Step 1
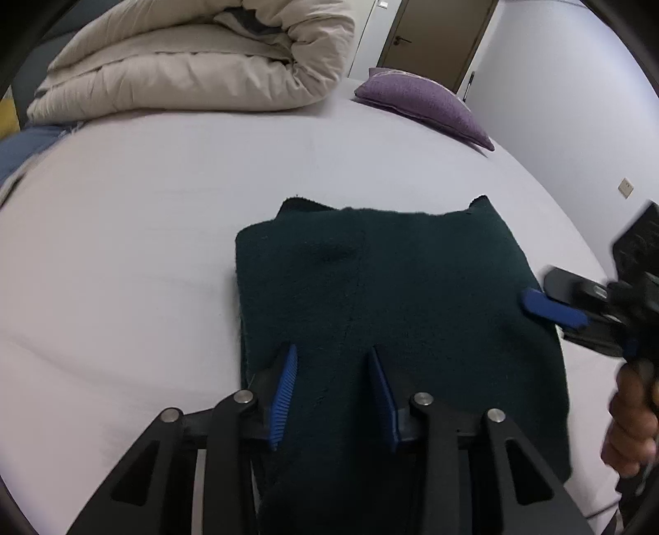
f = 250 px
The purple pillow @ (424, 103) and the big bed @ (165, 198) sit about 67.4 cm from each other.
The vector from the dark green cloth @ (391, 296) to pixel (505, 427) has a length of 9.7 cm.
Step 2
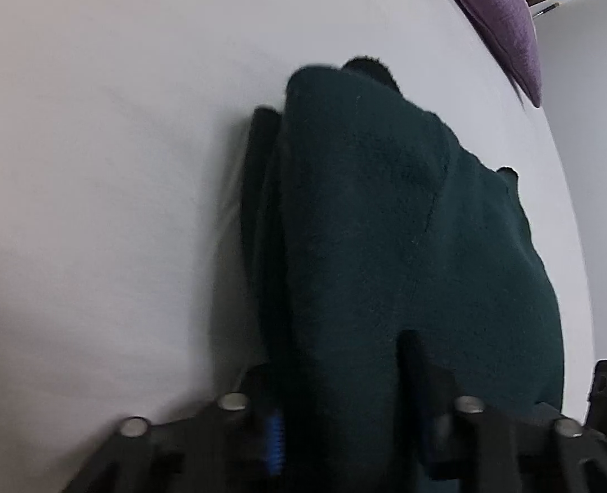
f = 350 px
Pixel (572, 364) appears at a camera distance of 41.8 cm.
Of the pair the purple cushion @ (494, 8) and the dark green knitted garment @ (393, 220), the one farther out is the purple cushion.
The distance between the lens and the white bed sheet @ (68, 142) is 8.0 cm.
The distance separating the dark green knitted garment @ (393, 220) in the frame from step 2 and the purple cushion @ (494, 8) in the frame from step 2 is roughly 68.4 cm.
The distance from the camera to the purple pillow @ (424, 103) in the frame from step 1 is 52.5 cm.
